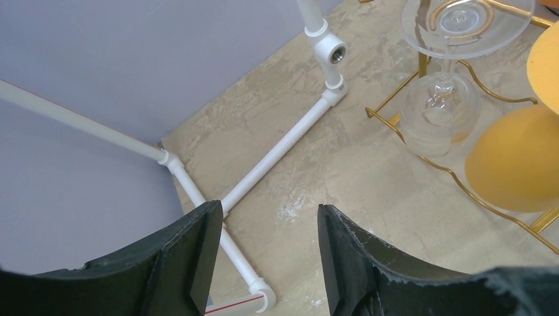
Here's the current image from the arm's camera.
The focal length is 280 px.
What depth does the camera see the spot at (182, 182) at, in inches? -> Approximately 24.3 inches.
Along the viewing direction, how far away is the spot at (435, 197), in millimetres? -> 445 millimetres, roughly.
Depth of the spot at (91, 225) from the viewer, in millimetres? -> Its depth is about 455 millimetres.
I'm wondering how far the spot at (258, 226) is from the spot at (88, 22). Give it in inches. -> Looks like 17.8 inches.
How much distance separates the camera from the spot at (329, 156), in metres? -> Close to 0.533 metres.
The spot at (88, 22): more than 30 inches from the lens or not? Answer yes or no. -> no
